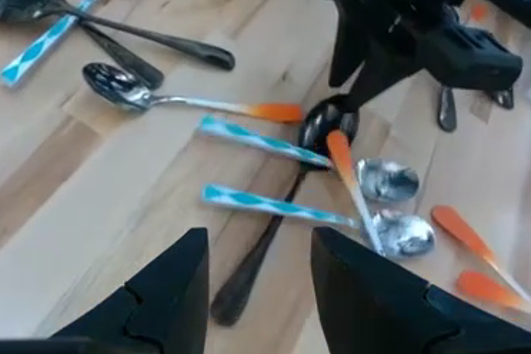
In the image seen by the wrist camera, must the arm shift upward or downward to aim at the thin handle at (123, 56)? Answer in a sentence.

In the camera picture, the vertical way to aim at the thin handle at (123, 56) is up.

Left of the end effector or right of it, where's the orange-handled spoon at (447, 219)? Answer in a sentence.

To line up with the orange-handled spoon at (447, 219), the gripper must shift right.

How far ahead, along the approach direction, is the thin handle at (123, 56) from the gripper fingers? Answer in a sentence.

The approach depth from the fingertips to the thin handle at (123, 56) is about 26 cm.

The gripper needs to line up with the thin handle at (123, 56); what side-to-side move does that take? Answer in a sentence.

With respect to the gripper tips, the lateral displacement of the thin handle at (123, 56) is 8 cm left.

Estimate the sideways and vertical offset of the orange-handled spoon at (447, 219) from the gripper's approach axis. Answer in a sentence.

The alignment correction needed for the orange-handled spoon at (447, 219) in gripper coordinates is 17 cm right and 11 cm down.

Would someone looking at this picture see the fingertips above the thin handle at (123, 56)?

No.

